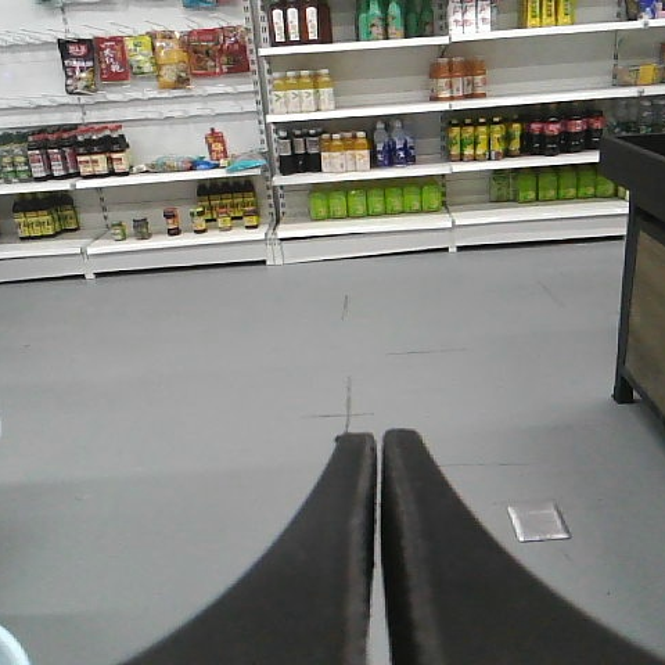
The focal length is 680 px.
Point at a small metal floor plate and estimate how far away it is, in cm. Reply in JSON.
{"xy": [538, 520], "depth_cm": 154.1}
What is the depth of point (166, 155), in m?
3.670
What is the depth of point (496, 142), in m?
3.391
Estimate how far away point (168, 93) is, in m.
3.527
